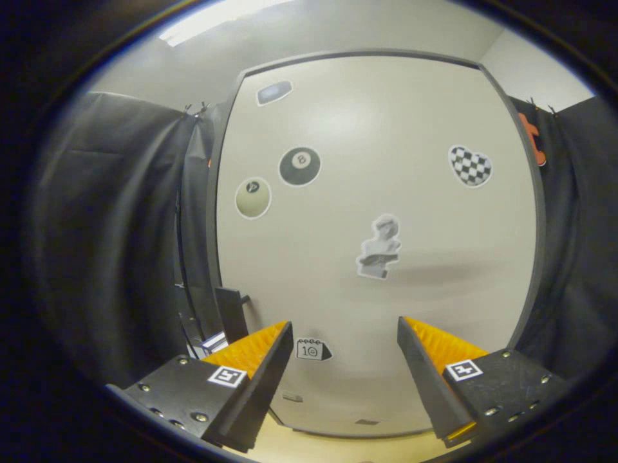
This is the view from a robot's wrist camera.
**Question:** Where along the depth axis is pixel x=192, y=268, counting from the camera? [cm] Roughly is fine. Tell me briefly.
**Answer:** Estimated at 70 centimetres.

**Question:** How far back from the lens is pixel x=472, y=352? [cm] Roughly is fine. Tell me briefly.
**Answer:** About 6 centimetres.

**Question:** Tell me the distance from the viewpoint to pixel x=276, y=344. [cm] Roughly is fine. Tell me briefly.
**Answer:** Looks like 11 centimetres.

